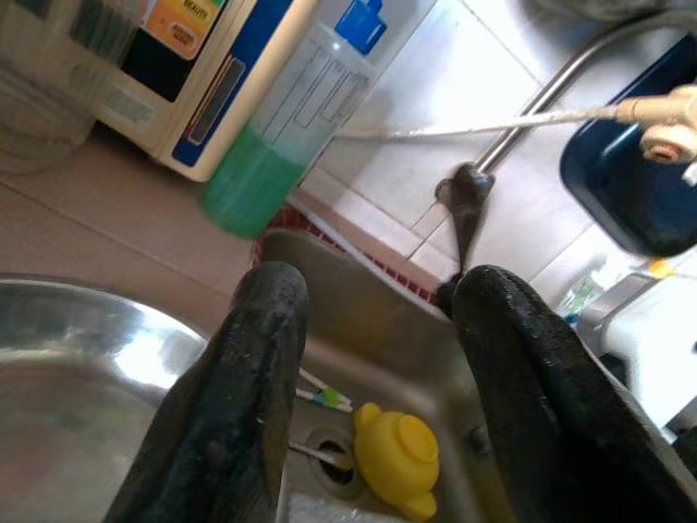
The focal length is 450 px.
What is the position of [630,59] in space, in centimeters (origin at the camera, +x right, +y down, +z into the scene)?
(32.2, -23.5, 50.1)

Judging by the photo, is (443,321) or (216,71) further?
(443,321)

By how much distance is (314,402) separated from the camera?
531 millimetres

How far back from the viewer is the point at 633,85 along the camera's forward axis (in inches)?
20.08

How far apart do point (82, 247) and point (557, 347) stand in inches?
10.36

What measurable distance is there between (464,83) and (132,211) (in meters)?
0.391

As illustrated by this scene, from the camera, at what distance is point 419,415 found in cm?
62.0

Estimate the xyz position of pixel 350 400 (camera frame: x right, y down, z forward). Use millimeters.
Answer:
(-3, 182, 572)

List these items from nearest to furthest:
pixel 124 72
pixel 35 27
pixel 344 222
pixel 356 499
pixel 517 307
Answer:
1. pixel 517 307
2. pixel 35 27
3. pixel 124 72
4. pixel 356 499
5. pixel 344 222

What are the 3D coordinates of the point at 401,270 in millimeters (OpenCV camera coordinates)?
(65, 12, 582)

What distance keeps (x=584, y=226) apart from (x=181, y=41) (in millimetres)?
581

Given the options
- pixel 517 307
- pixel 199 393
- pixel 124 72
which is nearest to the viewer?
pixel 199 393

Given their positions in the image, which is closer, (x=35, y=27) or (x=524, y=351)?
(x=524, y=351)

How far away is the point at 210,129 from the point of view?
12.68 inches

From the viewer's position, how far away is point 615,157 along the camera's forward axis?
1.728 ft

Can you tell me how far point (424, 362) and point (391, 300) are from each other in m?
0.126

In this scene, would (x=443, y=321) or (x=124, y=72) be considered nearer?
(x=124, y=72)

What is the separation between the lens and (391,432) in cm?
49.8

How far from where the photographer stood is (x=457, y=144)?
1.791 ft

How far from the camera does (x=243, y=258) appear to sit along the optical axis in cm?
35.4

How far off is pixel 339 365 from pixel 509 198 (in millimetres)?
325

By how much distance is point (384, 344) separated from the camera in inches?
23.42

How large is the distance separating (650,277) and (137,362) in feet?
2.224
